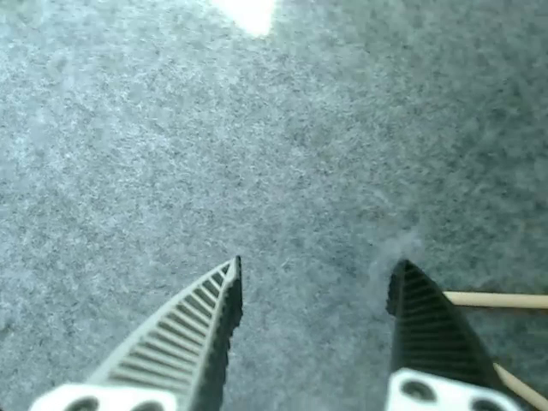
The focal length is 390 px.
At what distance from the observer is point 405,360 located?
8.4cm

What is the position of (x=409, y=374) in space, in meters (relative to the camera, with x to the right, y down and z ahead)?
(0.028, 0.034, 0.078)

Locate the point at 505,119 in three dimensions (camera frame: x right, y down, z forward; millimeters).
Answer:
(104, -39, 174)

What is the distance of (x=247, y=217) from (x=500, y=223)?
4.51 inches

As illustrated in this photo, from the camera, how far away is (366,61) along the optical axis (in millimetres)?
180

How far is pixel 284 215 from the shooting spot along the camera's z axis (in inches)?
7.21

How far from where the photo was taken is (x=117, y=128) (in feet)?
0.631

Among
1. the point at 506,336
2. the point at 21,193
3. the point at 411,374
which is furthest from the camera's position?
the point at 21,193

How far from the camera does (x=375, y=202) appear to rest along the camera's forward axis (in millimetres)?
179

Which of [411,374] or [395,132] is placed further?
[395,132]

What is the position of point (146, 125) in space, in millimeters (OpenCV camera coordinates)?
(-62, -40, 191)

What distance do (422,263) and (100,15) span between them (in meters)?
0.197

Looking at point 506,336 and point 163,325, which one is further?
point 506,336

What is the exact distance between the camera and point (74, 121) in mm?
195

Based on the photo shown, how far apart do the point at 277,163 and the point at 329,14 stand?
2.90 inches

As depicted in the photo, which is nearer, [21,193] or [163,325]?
[163,325]

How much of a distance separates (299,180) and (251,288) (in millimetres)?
57

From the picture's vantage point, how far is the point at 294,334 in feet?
0.600

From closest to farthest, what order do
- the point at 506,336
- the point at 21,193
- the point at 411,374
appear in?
1. the point at 411,374
2. the point at 506,336
3. the point at 21,193

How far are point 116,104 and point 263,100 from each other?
7.3 centimetres

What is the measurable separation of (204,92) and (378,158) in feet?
0.292

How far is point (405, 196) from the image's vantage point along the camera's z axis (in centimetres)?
17.8

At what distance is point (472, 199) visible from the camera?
6.90 inches
